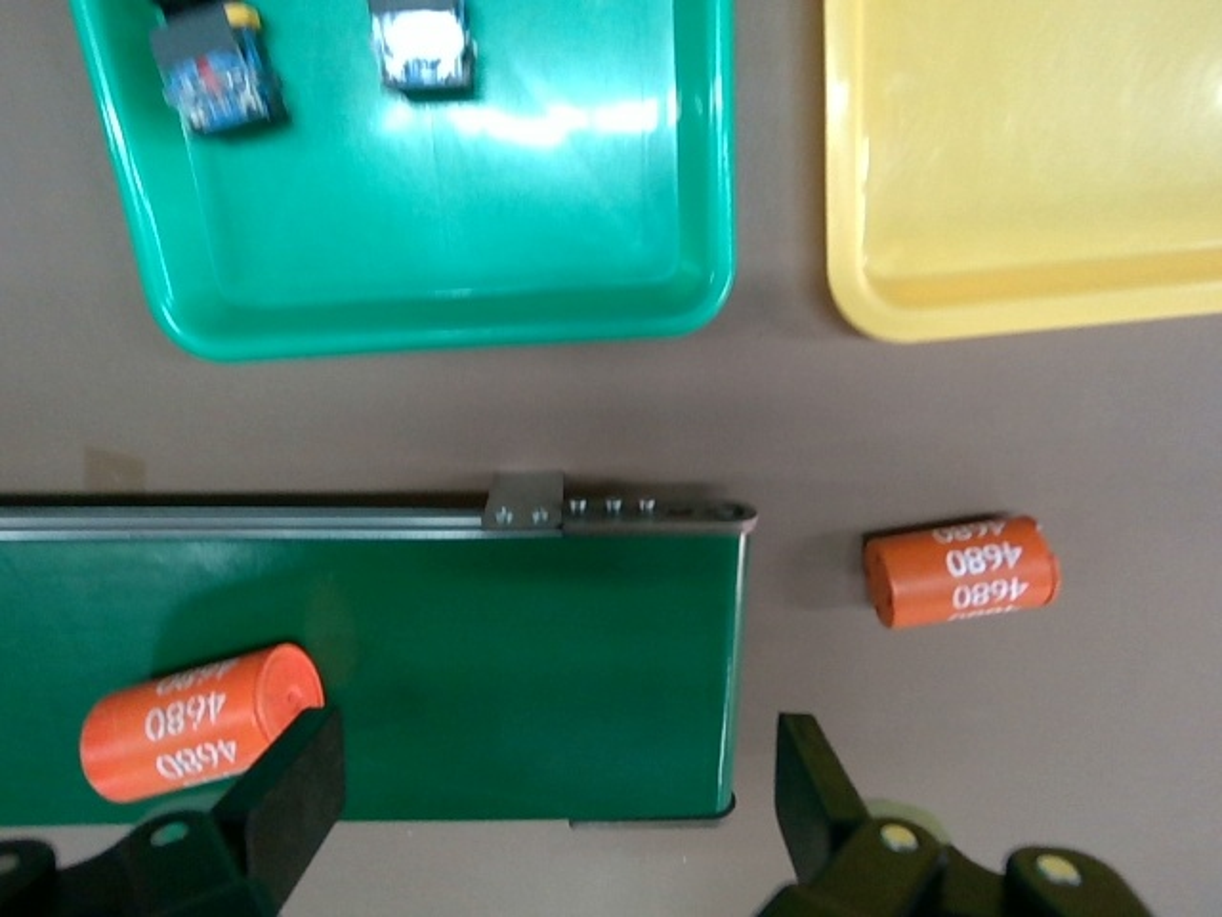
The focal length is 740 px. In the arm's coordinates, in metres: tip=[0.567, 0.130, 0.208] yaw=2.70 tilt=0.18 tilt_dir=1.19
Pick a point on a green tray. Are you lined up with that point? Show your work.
Green tray: pixel (554, 205)
Spot straight below the gripper: (584, 457)
Offset right in the image ≈ -0.012 m
Offset up in the image ≈ 0.118 m
Image right, in the arm's axes = (cos(yaw), sin(yaw)) = (cos(2.70), sin(2.70)) = (-0.904, 0.427)
Image up, in the arm's axes = (-sin(yaw), cos(yaw)) = (-0.427, -0.904)
Move = offset right × image right + offset up × image up = -0.012 × (-0.904, 0.427) + 0.118 × (-0.427, -0.904) = (-0.040, -0.112) m
New position = tip + move = (0.567, 0.130) + (-0.040, -0.112) = (0.527, 0.018) m
Length of the move = √((-0.040)² + (-0.112)²) = 0.119 m
Lined up (within 0.02 m)? 0.119 ≥ 0.02, so no
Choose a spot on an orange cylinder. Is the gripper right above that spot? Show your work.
Orange cylinder: pixel (193, 726)
Spot straight below the gripper: (584, 457)
Offset right in the image ≈ -0.160 m
Offset up in the image ≈ -0.085 m
Image right, in the arm's axes = (cos(yaw), sin(yaw)) = (cos(2.70), sin(2.70)) = (-0.904, 0.427)
Image up, in the arm's axes = (-sin(yaw), cos(yaw)) = (-0.427, -0.904)
Move = offset right × image right + offset up × image up = -0.160 × (-0.904, 0.427) + (-0.085) × (-0.427, -0.904) = (0.181, 0.009) m
New position = tip + move = (0.567, 0.130) + (0.181, 0.009) = (0.748, 0.139) m
Length of the move = √(0.181² + 0.009²) = 0.181 m
Lined up (within 0.02 m)? 0.181 ≥ 0.02, so no
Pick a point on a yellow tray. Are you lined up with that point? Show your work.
Yellow tray: pixel (1024, 151)
Spot straight below the gripper: (584, 457)
Offset right in the image ≈ 0.196 m
Offset up in the image ≈ 0.140 m
Image right, in the arm's axes = (cos(yaw), sin(yaw)) = (cos(2.70), sin(2.70)) = (-0.904, 0.427)
Image up, in the arm's axes = (-sin(yaw), cos(yaw)) = (-0.427, -0.904)
Move = offset right × image right + offset up × image up = 0.196 × (-0.904, 0.427) + 0.140 × (-0.427, -0.904) = (-0.237, -0.043) m
New position = tip + move = (0.567, 0.130) + (-0.237, -0.043) = (0.330, 0.087) m
Length of the move = √((-0.237)² + (-0.043)²) = 0.241 m
Lined up (within 0.02 m)? 0.241 ≥ 0.02, so no
